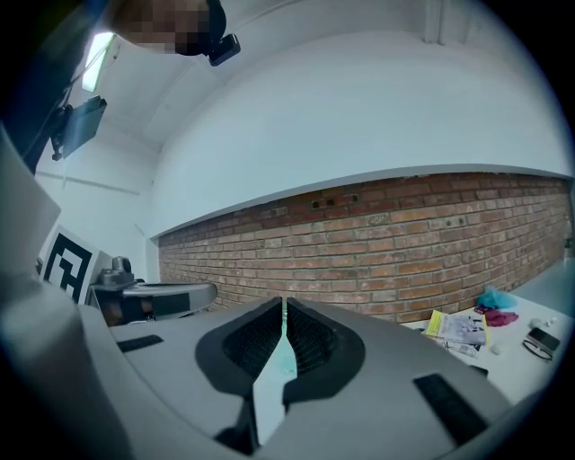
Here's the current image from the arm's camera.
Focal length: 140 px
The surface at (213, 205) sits 809 mm from the camera.
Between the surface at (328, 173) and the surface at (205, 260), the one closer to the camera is the surface at (328, 173).
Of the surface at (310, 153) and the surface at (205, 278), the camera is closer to the surface at (310, 153).
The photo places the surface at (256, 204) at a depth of 766 mm.
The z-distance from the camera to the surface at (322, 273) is 632 mm.
